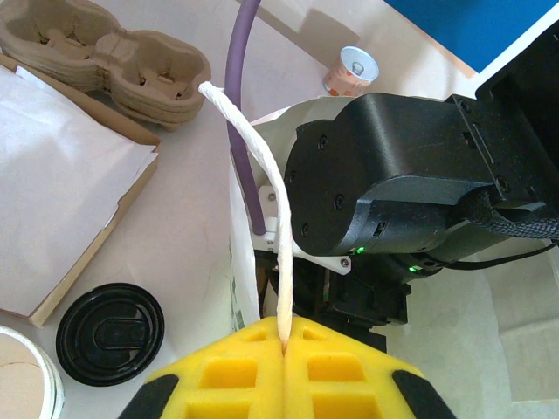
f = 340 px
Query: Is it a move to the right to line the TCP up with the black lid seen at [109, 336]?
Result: No.
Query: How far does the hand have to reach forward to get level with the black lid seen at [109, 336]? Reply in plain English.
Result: In the gripper's forward direction, the gap from the tips to the black lid seen at [109, 336] measures 166 mm.
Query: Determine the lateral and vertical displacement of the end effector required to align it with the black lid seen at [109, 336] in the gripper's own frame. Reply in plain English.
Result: The sideways and vertical offset from the gripper's axis to the black lid seen at [109, 336] is 163 mm left and 174 mm down.
